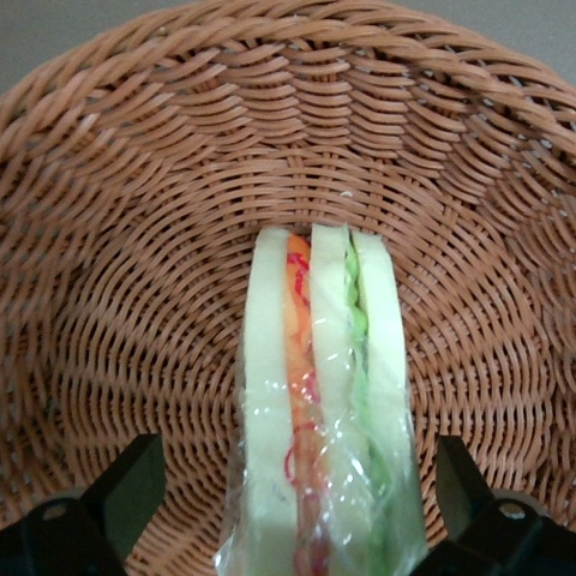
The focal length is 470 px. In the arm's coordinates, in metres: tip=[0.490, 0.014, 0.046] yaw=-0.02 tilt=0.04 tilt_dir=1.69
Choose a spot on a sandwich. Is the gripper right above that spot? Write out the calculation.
Sandwich: at (324, 396)
Spot straight below the gripper: (303, 443)
Error right in the image ≈ 0.008 m
Error up in the image ≈ 0.026 m
Image right, in the arm's axes = (cos(yaw), sin(yaw)) = (cos(-0.02), sin(-0.02)) = (1.000, -0.020)
Image up, in the arm's axes = (-sin(yaw), cos(yaw)) = (0.020, 1.000)
Move = error right · image right + error up · image up = 0.008 · (1.000, -0.020) + 0.026 · (0.020, 1.000) = (0.009, 0.026) m
New position = tip + move = (0.490, 0.014) + (0.009, 0.026) = (0.499, 0.040) m
Distance to move = √(0.009² + 0.026²) = 0.028 m
Lined up (within 0.02 m)? 0.028 ≥ 0.02, so no
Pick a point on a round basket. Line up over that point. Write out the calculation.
Round basket: at (107, 240)
Spot straight below the gripper: (303, 443)
Error right in the image ≈ -0.082 m
Error up in the image ≈ 0.071 m
Image right, in the arm's axes = (cos(yaw), sin(yaw)) = (cos(-0.02), sin(-0.02)) = (1.000, -0.020)
Image up, in the arm's axes = (-sin(yaw), cos(yaw)) = (0.020, 1.000)
Move = error right · image right + error up · image up = -0.082 · (1.000, -0.020) + 0.071 · (0.020, 1.000) = (-0.081, 0.073) m
New position = tip + move = (0.490, 0.014) + (-0.081, 0.073) = (0.409, 0.087) m
Distance to move = √((-0.081)² + 0.073²) = 0.109 m
Lined up already (within 0.02 m)? 0.109 ≥ 0.02, so no
